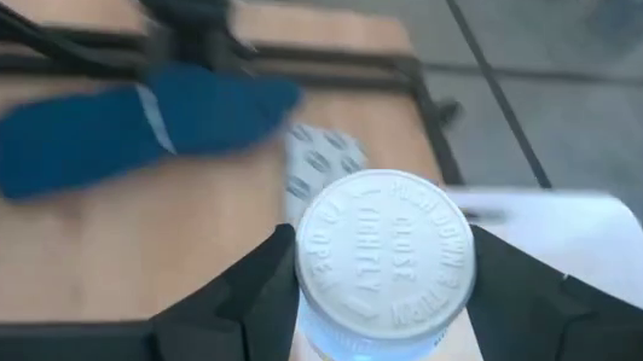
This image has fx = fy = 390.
the surface at (27,59) / the surface at (417,170) distance: 0.558 m
depth at the surface at (417,170): 0.608 m
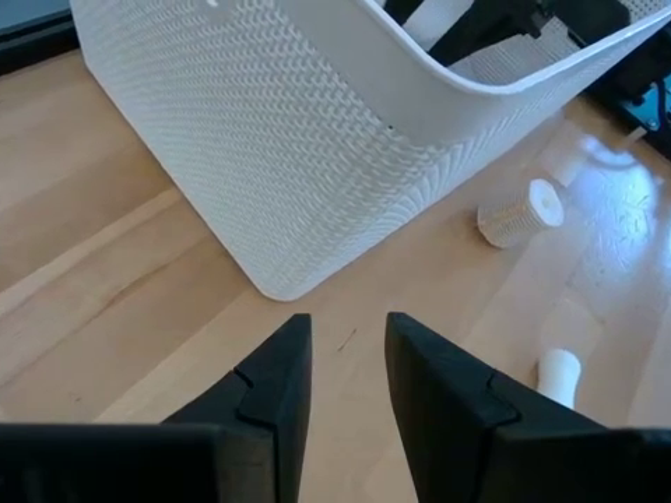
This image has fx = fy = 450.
the surface at (470,203) / the surface at (366,302) distance: 0.162 m
depth at the surface at (366,302): 0.336 m
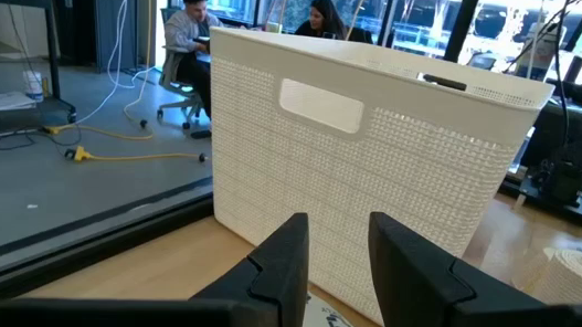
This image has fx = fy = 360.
the surface at (369,56) / the surface at (351,249) distance: 0.367 m
depth at the surface at (233,164): 0.351 m
